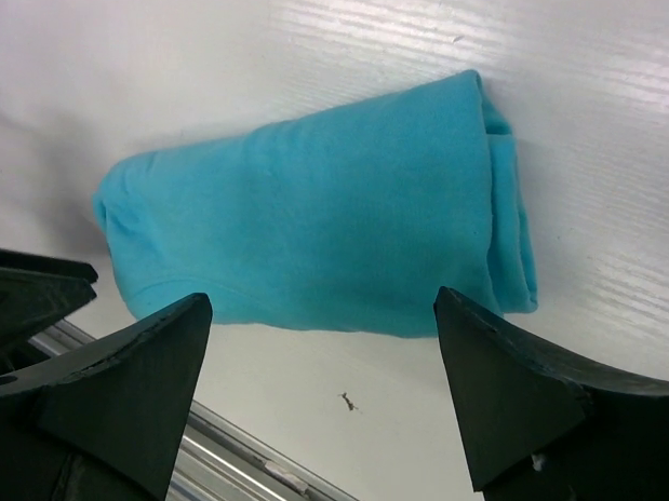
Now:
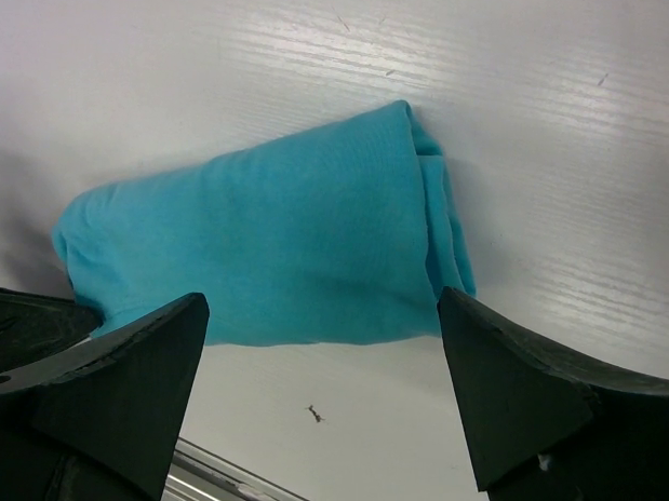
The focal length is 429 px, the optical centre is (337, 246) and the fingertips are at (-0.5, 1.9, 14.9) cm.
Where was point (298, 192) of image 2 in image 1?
[349, 169]
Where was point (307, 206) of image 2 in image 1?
[357, 185]
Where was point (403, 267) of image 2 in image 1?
[461, 258]
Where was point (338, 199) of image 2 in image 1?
[393, 179]
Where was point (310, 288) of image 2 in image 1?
[354, 274]
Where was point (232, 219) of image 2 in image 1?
[274, 194]
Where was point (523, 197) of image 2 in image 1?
[603, 187]
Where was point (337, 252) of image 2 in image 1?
[387, 237]
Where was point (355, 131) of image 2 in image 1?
[416, 103]
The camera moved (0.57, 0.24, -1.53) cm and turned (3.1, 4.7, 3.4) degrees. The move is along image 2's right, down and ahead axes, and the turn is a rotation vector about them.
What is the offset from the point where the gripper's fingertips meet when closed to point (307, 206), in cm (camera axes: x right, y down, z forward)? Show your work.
In image 1: (357, 185)
Lens distortion: small
With the camera's turn undone = (357, 185) rotated by (-3.1, -4.7, -3.4) degrees = (319, 208)
Parallax in x = 319 − 307 = 12 px
Pixels from centre = 319 − 337 = -18 px
Depth = (focal length × move right − pixels from centre × move ahead) / parallax = (429 × 0.57 − (-18) × (-1.53)) / 12 = (244.53 − 27.54) / 12 = 216.99 / 12 = 18.1 cm
Right of the camera = (x − centre x) × depth / focal length = (307 − 337) × 18.1 / 429 = -1.3 cm
Down from the camera = (y − centre y) × depth / focal length = (206 − 246) × 18.1 / 429 = -1.7 cm
From the fingertips = (right, down, depth) − fingertips = (-1.3, -1.7, 18.1) − (-0.5, 1.9, 14.9) = (-0.8, -3.6, 3.2) cm
Is that point where the fingertips would close? no
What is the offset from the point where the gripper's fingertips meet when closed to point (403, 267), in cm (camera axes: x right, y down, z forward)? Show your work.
In image 1: (461, 258)
Lens distortion: small
With the camera's turn undone = (461, 258) rotated by (-3.1, -4.7, -3.4) degrees = (425, 275)
Parallax in x = 425 − 403 = 22 px
Pixels from centre = 425 − 337 = 88 px
Depth = (focal length × move right − pixels from centre × move ahead) / parallax = (429 × 0.57 − 88 × (-1.53)) / 22 = (244.53 − (-134.64)) / 22 = 379.17 / 22 = 17.2 cm
Right of the camera = (x − centre x) × depth / focal length = (403 − 337) × 17.2 / 429 = 2.6 cm
Down from the camera = (y − centre y) × depth / focal length = (267 − 246) × 17.2 / 429 = 0.8 cm
From the fingertips = (right, down, depth) − fingertips = (2.6, 0.8, 17.2) − (-0.5, 1.9, 14.9) = (3.1, -1.1, 2.3) cm
Is that point where the fingertips would close? no
